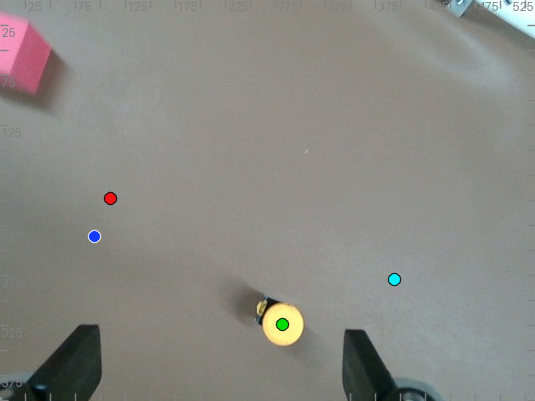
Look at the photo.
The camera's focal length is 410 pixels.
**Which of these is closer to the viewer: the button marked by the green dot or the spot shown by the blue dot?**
The button marked by the green dot.

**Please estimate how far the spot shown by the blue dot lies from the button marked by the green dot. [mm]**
About 229 mm.

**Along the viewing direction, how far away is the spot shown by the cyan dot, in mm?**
About 484 mm.

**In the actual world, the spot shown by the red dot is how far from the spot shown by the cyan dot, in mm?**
About 336 mm.

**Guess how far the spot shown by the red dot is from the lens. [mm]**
About 456 mm.

